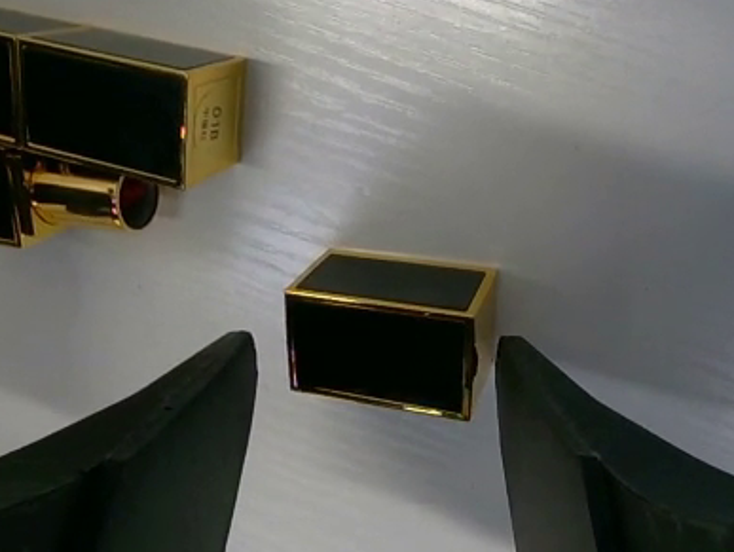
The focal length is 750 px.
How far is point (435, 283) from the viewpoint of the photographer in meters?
0.144

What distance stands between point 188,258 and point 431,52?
75 millimetres

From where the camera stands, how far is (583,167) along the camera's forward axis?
0.443 ft

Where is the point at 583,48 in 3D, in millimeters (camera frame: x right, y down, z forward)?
(38, -40, 127)

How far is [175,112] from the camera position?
5.34 inches

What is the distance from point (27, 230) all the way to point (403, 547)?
0.114m

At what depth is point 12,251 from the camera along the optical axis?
19.1 centimetres

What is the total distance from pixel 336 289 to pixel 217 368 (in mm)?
29

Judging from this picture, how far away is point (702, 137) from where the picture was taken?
0.126 meters

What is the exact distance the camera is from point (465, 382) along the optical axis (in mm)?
137

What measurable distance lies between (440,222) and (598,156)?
0.109 feet

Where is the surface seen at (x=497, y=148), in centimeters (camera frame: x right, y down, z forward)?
(2.5, -2.4, 13.9)

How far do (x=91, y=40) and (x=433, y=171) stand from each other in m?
0.071

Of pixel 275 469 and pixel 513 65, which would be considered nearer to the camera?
pixel 513 65

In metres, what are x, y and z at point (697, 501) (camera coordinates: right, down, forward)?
(0.030, 0.021, 0.068)

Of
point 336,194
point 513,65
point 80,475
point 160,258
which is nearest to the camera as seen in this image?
point 80,475

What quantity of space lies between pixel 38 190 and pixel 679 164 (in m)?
0.127

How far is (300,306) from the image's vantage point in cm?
14.2

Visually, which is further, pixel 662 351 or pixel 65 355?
pixel 65 355

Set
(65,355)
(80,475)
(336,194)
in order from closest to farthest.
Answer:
(80,475) → (336,194) → (65,355)

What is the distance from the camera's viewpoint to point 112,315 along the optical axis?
188mm

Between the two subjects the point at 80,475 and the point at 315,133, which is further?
the point at 315,133

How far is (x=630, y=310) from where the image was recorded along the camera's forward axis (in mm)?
142
